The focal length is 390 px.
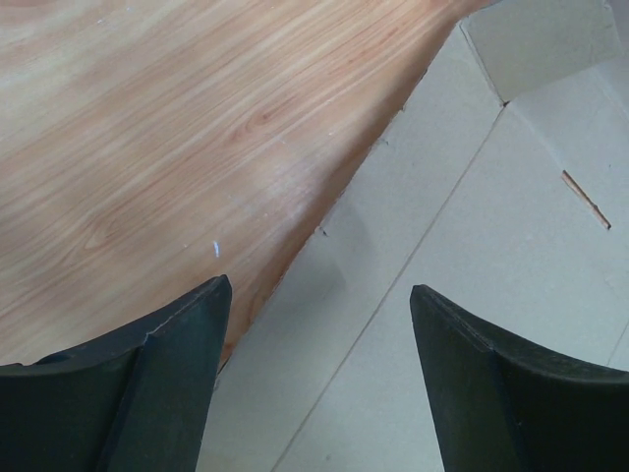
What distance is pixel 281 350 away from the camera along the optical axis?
184 millimetres

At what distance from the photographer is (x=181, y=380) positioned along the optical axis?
10.0 cm

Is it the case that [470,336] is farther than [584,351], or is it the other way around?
[584,351]

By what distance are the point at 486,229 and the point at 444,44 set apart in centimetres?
10.5

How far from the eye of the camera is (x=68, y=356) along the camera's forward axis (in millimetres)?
73

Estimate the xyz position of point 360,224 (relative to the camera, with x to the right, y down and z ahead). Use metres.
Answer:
(0.020, -0.008, 0.195)

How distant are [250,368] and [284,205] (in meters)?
0.078

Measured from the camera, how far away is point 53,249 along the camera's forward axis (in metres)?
0.150

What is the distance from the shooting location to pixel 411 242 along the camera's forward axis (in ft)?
0.674

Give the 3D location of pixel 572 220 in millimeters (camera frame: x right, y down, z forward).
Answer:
(163, -12, 246)

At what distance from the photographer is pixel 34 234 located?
147 mm

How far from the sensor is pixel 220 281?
0.140 metres

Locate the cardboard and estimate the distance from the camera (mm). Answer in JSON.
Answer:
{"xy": [472, 247], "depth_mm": 219}

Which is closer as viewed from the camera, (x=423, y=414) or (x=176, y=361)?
(x=176, y=361)

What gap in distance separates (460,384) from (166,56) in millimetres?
164

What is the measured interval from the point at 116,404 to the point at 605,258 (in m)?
0.300

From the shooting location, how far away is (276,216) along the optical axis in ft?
0.591

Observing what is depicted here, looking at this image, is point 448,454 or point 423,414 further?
point 423,414
